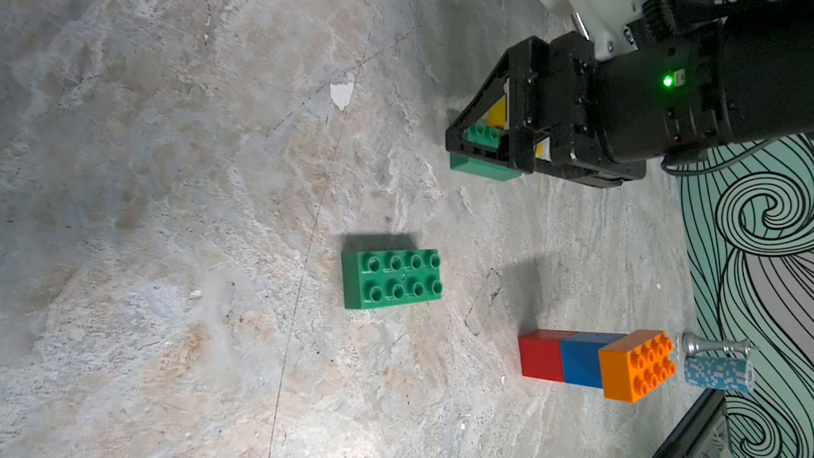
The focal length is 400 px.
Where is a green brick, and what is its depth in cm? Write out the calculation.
Pixel: (397, 276)
Edge pixels: (390, 251), (394, 304)
Span in the image = √((394 - 390)² + (304 - 251)²) = 53 px
Actual span ≈ 3.0 cm
Depth = focal length × actual span / span in the image = 400 × 3.0 / 53 = 22.6 cm
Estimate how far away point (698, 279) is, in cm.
66.9
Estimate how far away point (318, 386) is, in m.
0.234
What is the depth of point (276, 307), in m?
0.222
